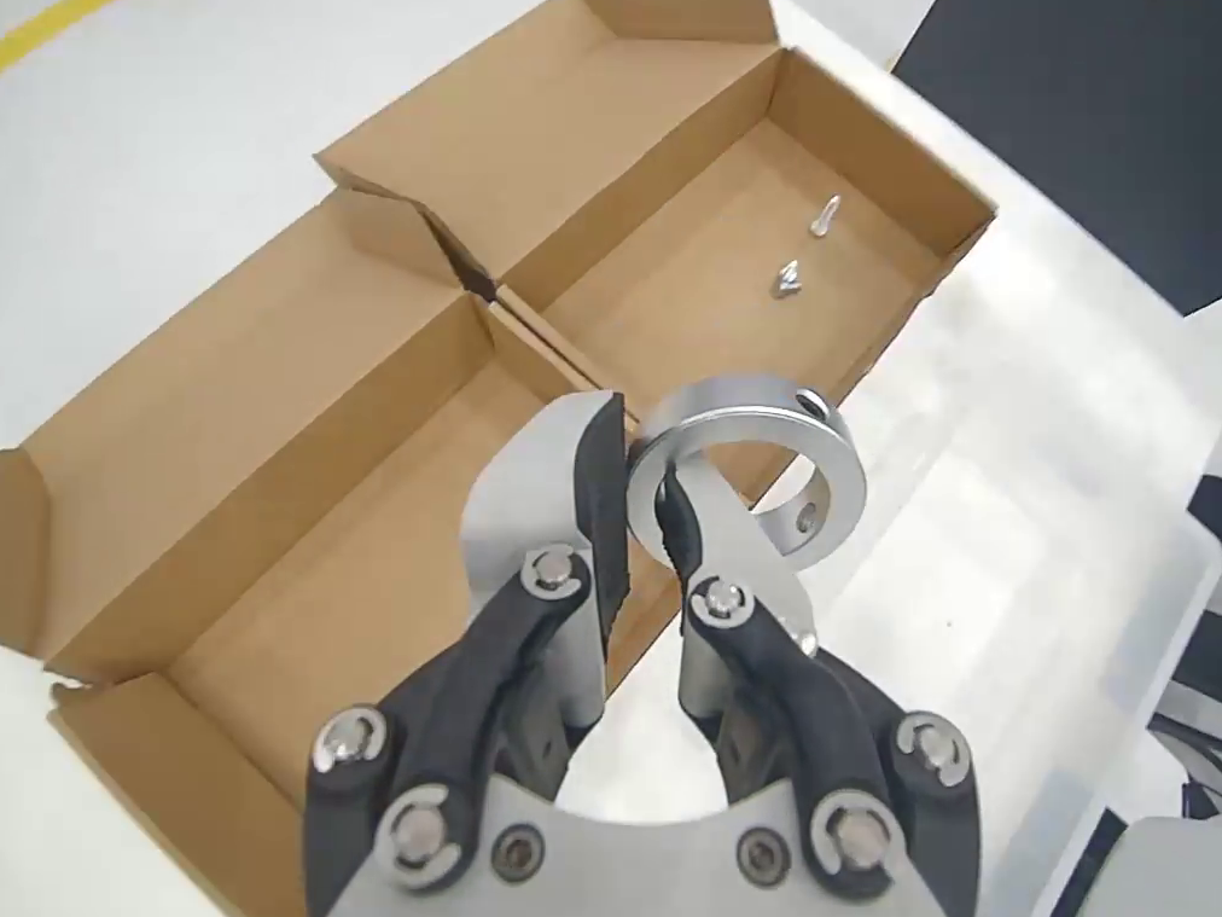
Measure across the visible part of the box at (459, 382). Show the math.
Real span: about 65.0 cm
Edges: (89, 762), (786, 49)
Span in pixels = sqrt((786 - 89)^2 + (762 - 49)^2) = 997 px
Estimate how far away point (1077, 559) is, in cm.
43.6
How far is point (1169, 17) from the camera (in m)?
0.749
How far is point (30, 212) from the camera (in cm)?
108.5
